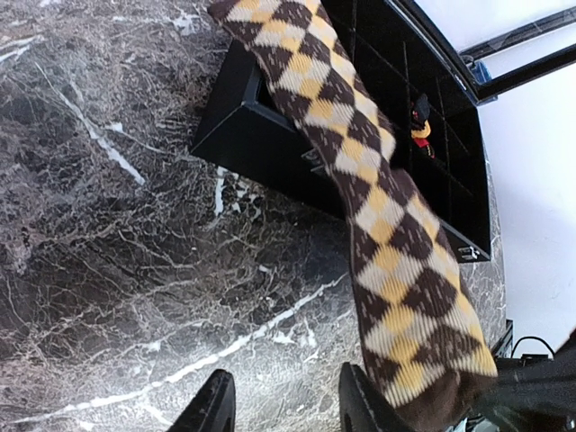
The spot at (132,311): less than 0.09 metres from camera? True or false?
False.
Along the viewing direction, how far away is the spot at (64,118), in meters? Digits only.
0.154
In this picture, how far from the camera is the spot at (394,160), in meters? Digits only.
0.276
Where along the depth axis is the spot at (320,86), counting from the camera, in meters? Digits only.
0.150
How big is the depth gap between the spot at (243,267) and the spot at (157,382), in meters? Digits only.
0.049
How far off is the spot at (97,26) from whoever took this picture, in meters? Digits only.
0.169
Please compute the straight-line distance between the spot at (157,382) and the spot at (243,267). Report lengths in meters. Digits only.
0.099
